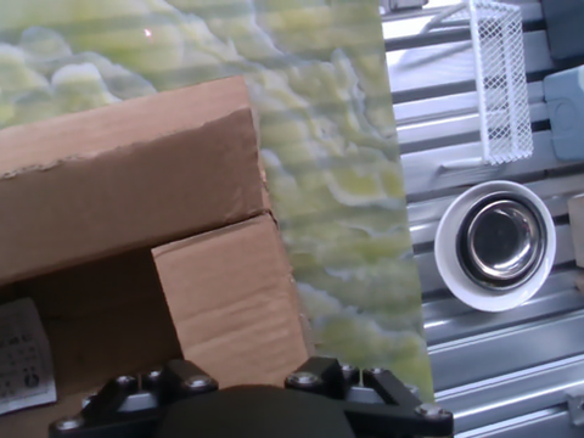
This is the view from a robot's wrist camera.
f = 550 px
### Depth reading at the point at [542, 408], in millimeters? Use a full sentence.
Along the camera's viewing axis, the point at [542, 408] is 480 mm out.

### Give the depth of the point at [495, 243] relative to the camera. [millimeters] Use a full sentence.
The scene depth at the point at [495, 243] is 443 mm.

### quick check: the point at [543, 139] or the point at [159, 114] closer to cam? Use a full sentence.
When the point at [543, 139] and the point at [159, 114] are compared by distance to the camera, the closer is the point at [159, 114].

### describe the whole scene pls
A cardboard box with its flaps open sits on a green and yellow marbled surface, with a white printed paper inside it. To the right, on a slatted metallic-looking surface, are a white mesh rack, a shiny metal bowl inside a white one, and some blue items at the edge. Dark gripper parts show along the bottom.

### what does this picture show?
A top-down view from a gripper over a brown cardboard box on a green patterned surface, with bowls and a white mesh rack off to the right.

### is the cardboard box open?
Yes, you can see into it past the flaps.

